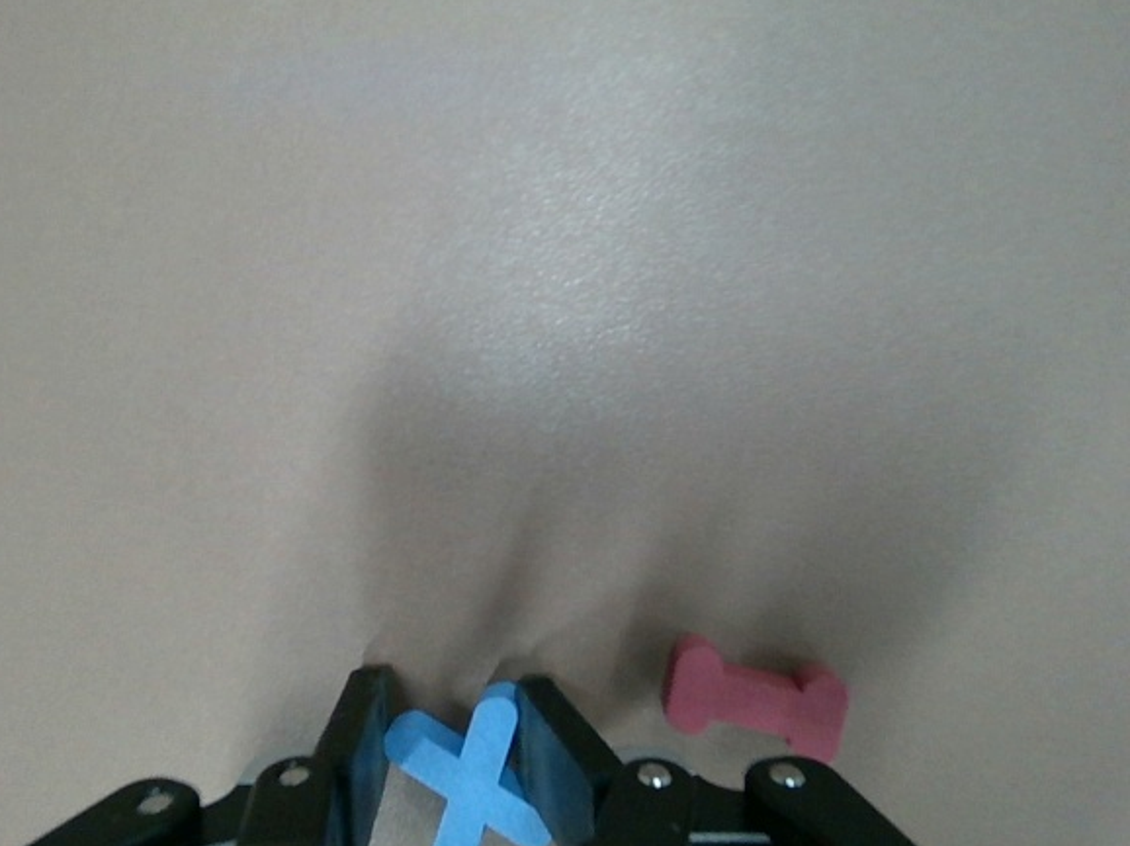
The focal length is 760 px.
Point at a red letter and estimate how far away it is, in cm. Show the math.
Position in the image: (757, 698)
Endpoints: (665, 678), (844, 717)
Apparent size = √((844 − 665)² + (717 − 678)²) = 183 px
True size ≈ 3.4 cm
Distance from the camera = focal length × true size / apparent size = 760 × 3.4 / 183 = 14.1 cm
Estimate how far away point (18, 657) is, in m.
0.162
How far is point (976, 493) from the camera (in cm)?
14.2
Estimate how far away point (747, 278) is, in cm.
14.4
